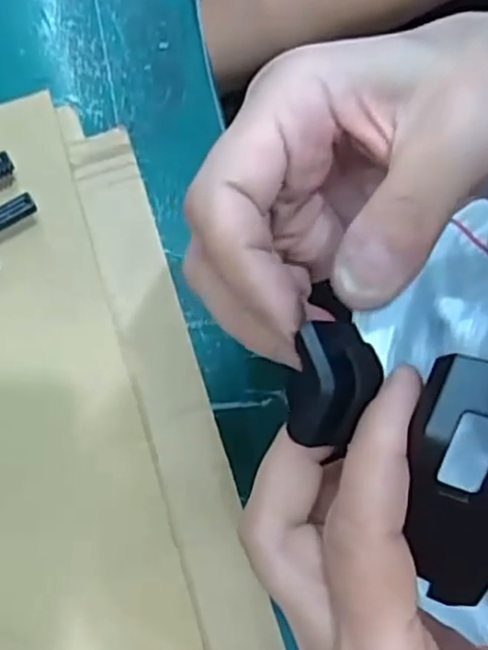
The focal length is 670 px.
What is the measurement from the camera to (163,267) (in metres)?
0.285

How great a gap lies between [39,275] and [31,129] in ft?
0.215

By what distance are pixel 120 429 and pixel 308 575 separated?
11.4 cm

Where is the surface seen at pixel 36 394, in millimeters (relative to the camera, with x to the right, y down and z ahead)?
(-83, 28, 258)

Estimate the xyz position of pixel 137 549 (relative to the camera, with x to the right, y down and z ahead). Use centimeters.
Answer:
(-4.2, 8.8, 24.8)

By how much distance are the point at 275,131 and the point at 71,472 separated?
0.472ft

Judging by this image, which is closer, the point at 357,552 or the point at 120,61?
the point at 357,552

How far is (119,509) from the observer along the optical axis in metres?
0.251

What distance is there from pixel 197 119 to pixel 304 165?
153 mm

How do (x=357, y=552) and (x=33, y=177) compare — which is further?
(x=33, y=177)

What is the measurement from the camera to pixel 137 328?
10.82 inches

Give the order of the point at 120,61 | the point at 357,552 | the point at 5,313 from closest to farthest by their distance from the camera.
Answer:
the point at 357,552
the point at 5,313
the point at 120,61

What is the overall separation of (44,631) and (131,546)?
0.047 meters

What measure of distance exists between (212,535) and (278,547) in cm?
8.9

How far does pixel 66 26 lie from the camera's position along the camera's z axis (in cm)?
34.4

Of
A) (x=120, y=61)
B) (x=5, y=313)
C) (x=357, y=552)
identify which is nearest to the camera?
(x=357, y=552)

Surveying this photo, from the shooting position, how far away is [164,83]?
34.1 cm

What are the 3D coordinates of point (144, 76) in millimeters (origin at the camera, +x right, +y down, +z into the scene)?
(-50, -112, 340)

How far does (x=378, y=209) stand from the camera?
0.181 metres

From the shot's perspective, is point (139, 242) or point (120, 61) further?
point (120, 61)

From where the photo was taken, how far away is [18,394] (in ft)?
0.843

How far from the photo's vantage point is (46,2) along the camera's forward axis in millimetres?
346

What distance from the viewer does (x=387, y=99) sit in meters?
0.198
